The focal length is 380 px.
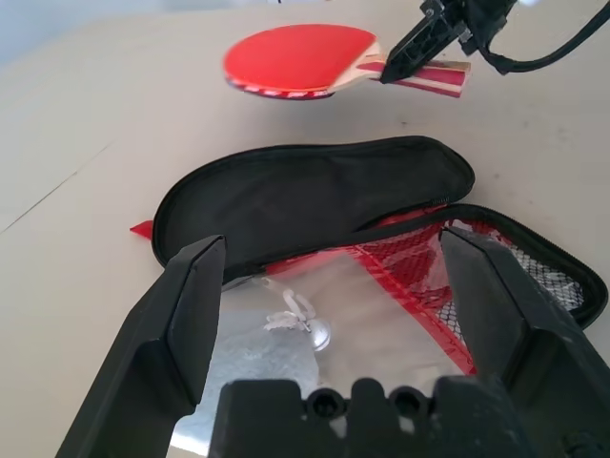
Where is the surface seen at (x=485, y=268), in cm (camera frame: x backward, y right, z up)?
(-9.2, 4.4, -0.9)

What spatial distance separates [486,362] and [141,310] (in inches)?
3.17

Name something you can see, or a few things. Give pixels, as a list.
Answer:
- translucent whitish pouch (287, 329)

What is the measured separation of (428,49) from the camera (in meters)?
0.32

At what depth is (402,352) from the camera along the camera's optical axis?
0.721 ft

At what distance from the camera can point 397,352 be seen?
22.0cm

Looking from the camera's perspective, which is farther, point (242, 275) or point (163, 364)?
point (242, 275)

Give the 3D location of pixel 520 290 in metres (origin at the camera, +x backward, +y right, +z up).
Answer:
(-0.082, 0.047, -0.013)

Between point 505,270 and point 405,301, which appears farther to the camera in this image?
point 405,301

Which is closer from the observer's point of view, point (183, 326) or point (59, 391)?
point (183, 326)

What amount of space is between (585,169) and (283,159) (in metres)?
0.26

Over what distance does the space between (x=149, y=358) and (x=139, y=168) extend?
0.35 m

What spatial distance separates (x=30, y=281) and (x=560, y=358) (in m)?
0.34

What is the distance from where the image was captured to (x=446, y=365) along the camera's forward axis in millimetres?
211

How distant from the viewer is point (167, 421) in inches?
3.27

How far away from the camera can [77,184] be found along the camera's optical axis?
38.1 cm

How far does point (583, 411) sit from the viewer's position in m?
0.07

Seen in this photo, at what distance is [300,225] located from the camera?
0.985ft
